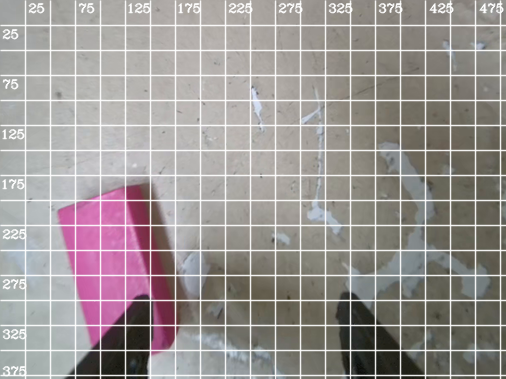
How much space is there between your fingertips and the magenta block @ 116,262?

51 mm

